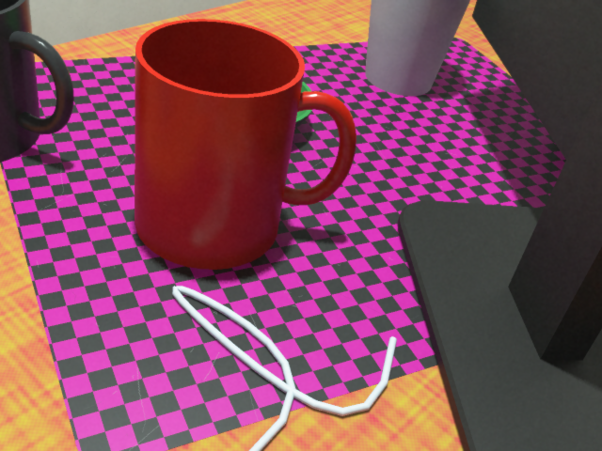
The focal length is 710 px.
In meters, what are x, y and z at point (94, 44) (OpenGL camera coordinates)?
(-0.170, 0.149, -0.593)

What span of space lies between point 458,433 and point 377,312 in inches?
3.28

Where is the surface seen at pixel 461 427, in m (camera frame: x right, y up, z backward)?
(0.077, -0.096, -0.338)

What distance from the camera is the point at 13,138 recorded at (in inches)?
17.76

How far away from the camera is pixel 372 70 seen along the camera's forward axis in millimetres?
608

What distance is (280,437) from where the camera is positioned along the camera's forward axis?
1.073 ft

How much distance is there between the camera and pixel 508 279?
42.2 centimetres

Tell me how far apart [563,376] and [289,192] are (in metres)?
0.183

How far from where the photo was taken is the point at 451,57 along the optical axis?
0.683m

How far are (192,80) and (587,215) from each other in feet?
0.757

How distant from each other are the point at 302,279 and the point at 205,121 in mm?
115

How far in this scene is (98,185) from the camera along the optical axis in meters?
0.450

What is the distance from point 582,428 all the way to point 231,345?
0.177m

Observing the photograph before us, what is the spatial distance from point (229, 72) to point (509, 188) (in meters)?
0.227

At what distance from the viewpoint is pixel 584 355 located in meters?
0.377

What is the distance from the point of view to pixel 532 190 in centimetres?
52.2

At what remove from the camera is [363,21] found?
0.719 m

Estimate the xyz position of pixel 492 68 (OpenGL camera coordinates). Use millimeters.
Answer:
(184, 151, -679)
